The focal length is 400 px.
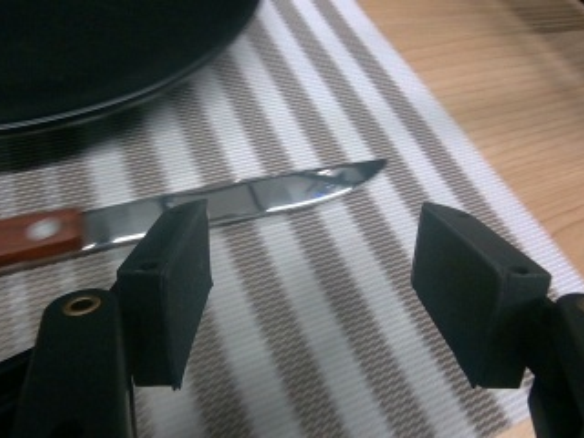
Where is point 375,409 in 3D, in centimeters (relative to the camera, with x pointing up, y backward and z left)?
(-5.2, -10.8, -2.3)

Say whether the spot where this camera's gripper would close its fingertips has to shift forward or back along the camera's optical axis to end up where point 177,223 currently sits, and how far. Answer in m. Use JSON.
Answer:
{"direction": "back", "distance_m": 0.031}

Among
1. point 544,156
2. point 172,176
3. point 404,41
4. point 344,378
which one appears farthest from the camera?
point 404,41

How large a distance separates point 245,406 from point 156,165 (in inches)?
3.27

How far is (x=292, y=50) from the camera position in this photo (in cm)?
18.5

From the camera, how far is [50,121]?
105 mm

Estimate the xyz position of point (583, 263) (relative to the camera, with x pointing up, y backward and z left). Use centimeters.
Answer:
(-1.7, -15.1, -10.9)

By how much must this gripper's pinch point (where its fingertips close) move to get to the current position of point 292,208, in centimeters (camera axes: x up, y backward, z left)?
(1.1, -2.3, 0.5)

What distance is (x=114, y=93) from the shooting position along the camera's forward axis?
116 millimetres

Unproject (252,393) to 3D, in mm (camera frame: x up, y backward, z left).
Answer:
(-46, -104, 10)

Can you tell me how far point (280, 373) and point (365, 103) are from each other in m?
0.119

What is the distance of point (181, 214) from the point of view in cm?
8.7

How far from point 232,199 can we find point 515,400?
0.347ft

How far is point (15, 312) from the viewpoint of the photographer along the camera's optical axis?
0.102 metres

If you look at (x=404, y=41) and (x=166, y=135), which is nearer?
(x=166, y=135)

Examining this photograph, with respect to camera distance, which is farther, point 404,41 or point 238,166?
point 404,41

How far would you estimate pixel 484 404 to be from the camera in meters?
0.115

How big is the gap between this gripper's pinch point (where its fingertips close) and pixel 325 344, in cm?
2.9

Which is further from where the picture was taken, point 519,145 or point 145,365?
point 519,145

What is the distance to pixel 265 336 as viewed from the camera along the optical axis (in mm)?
112

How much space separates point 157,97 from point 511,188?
0.147 m

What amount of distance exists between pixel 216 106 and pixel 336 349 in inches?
4.00

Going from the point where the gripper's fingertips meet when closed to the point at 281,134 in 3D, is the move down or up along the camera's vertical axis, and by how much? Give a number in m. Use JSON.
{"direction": "up", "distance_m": 0.041}

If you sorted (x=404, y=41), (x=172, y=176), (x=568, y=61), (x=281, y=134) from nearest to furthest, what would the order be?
1. (x=172, y=176)
2. (x=281, y=134)
3. (x=404, y=41)
4. (x=568, y=61)

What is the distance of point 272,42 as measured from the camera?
7.27 inches

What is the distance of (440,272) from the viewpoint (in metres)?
0.088

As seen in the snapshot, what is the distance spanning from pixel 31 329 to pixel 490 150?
0.592 feet
